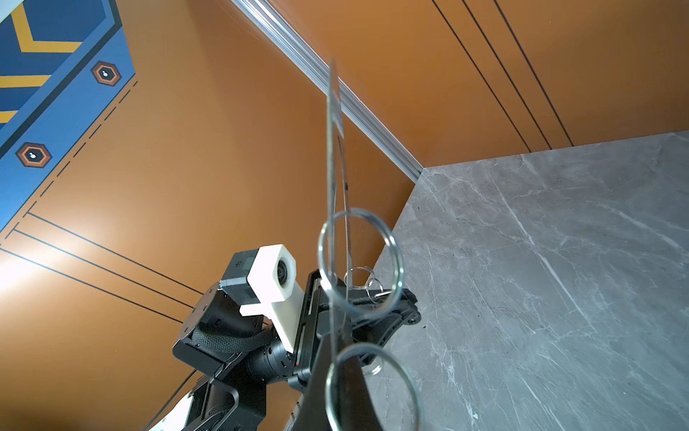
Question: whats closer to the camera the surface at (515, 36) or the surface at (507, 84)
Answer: The surface at (515, 36)

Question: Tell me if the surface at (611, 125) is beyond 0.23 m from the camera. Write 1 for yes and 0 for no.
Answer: 1

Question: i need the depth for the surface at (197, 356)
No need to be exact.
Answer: 0.24 m

